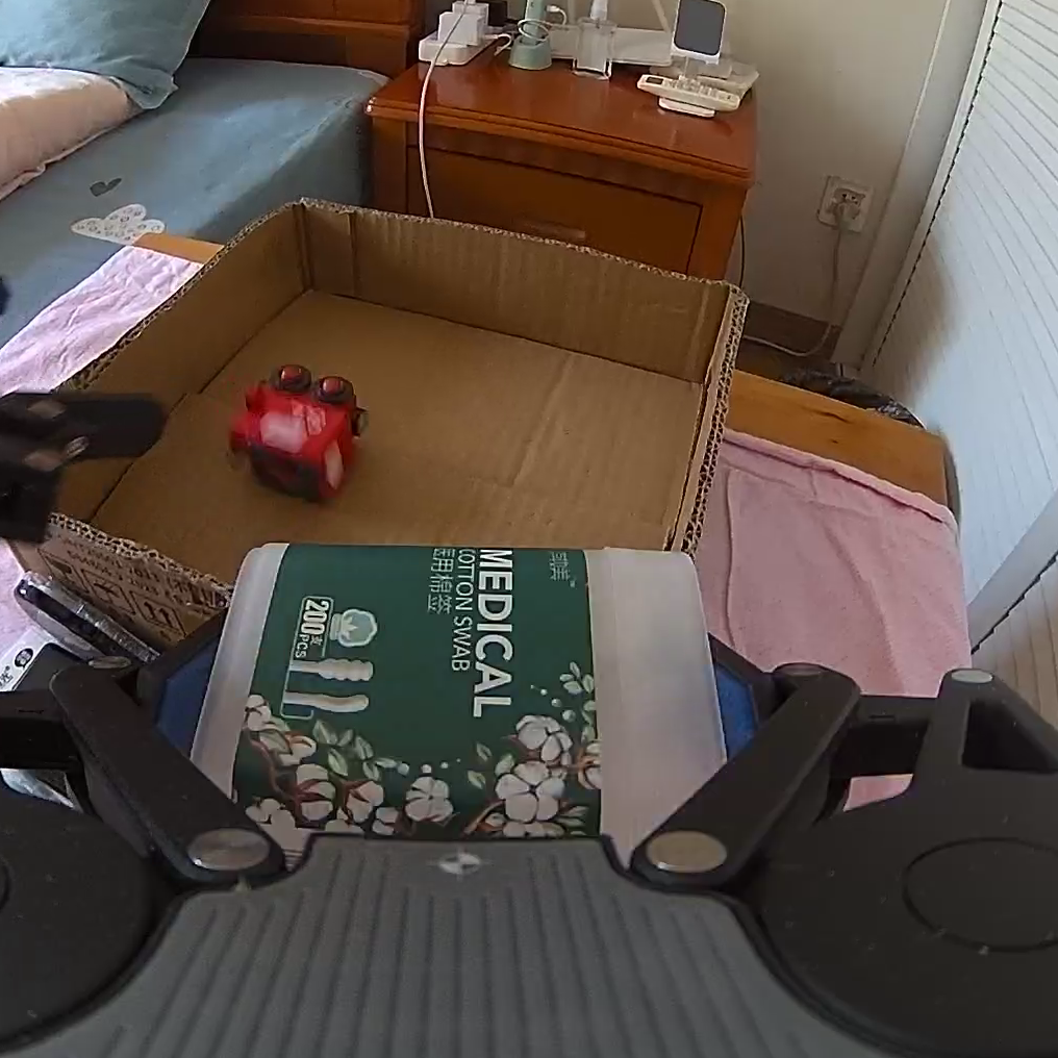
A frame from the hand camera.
Determine whether the red toy car is wider than 1 inch.
1: No
2: Yes
=> 2: Yes
The red toy car and the nightstand: which one is nearer to the camera?
1: the nightstand
2: the red toy car
=> 2: the red toy car
how far between the nightstand seen at (569, 156) and the red toy car seen at (297, 429)
1: 26 inches
2: 12 inches
3: 6 inches
=> 1: 26 inches
